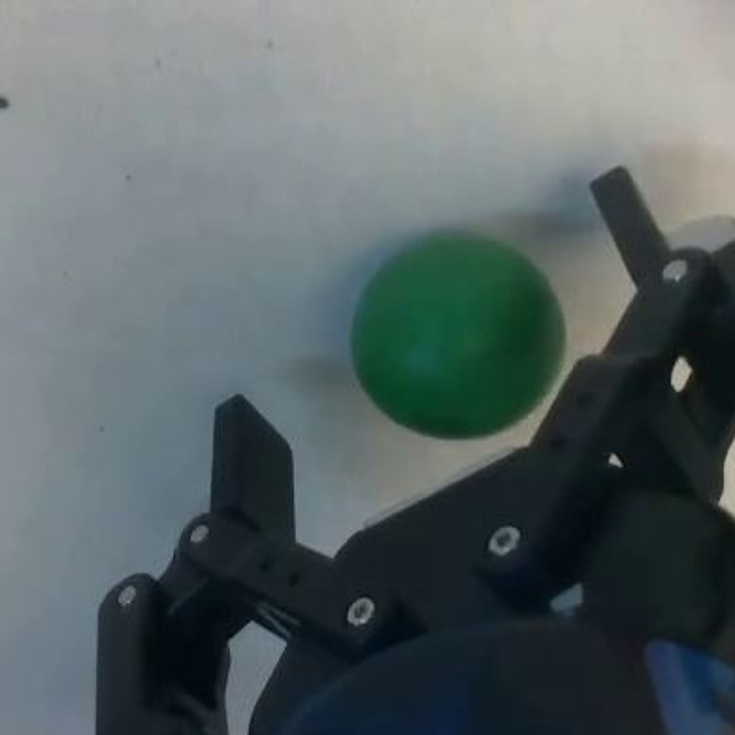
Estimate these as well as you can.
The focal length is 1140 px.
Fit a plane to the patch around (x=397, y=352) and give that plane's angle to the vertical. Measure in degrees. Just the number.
44
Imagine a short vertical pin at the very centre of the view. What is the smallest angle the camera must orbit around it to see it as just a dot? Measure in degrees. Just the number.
36
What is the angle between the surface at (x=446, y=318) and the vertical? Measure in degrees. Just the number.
41
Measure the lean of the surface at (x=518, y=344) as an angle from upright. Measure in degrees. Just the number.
46
